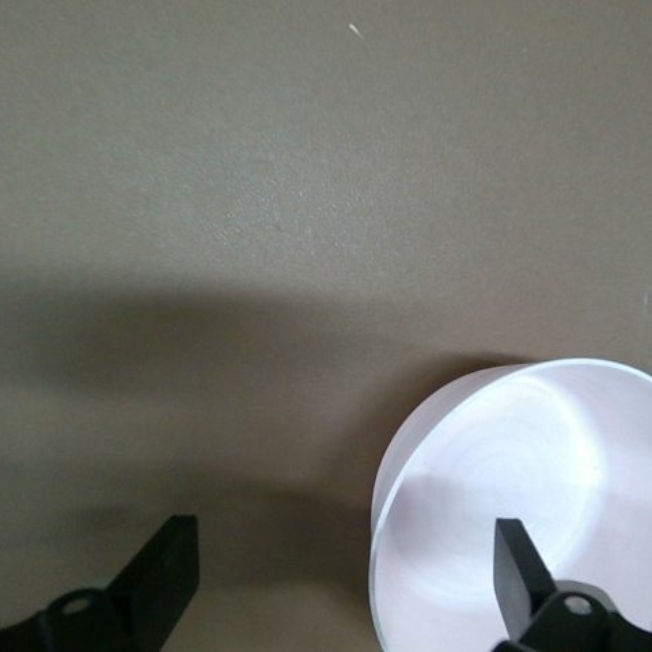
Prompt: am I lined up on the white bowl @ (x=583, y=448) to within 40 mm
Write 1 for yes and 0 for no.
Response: 0

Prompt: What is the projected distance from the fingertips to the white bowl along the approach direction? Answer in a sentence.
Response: I'd say 38 mm.

